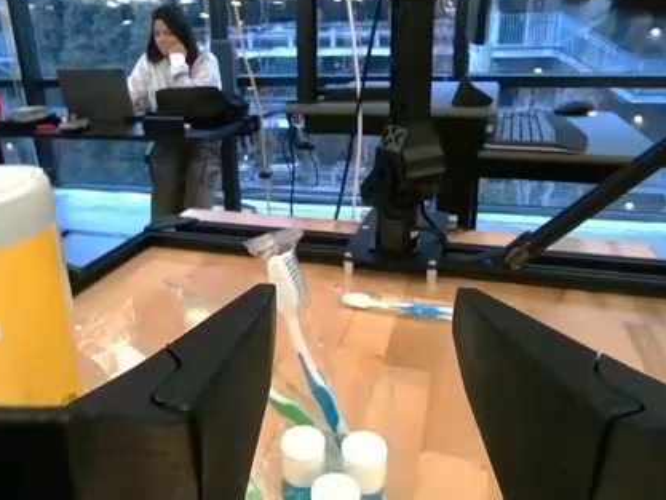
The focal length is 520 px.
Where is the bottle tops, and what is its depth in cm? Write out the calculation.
Position in the image: (320, 460)
Edge pixels: (281, 456), (325, 456)
Span in the image = 325 - 281 = 44 px
True span ≈ 2.2 cm
Distance = focal length · true span / span in the image = 520 · 2.2 / 44 = 26.0 cm
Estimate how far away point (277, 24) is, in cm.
333.3
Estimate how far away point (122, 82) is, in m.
2.247
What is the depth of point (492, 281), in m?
0.644
